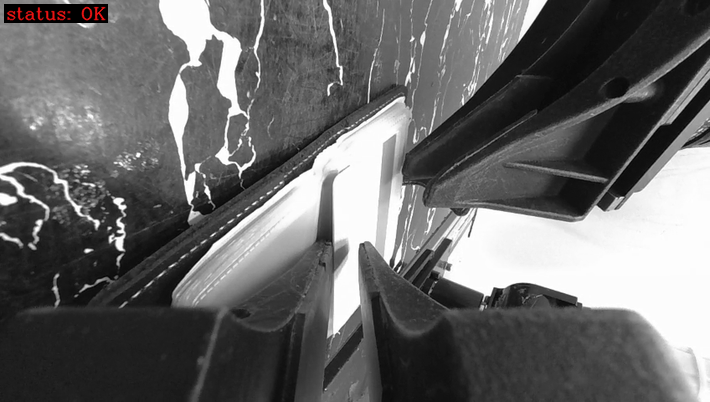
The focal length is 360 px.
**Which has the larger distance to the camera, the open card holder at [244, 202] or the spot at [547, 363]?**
open card holder at [244, 202]

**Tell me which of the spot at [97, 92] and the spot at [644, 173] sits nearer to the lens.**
spot at [97, 92]

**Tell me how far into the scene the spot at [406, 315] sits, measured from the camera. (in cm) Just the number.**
7.4

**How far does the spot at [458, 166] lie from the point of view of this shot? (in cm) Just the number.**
15.4

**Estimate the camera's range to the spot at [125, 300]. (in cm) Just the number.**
7.2

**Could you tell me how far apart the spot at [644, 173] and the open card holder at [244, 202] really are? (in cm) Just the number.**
17.3

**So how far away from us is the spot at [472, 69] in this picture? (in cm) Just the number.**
30.5

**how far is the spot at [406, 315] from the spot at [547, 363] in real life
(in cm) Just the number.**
4.5

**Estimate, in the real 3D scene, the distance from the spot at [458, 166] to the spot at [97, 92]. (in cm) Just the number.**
12.9

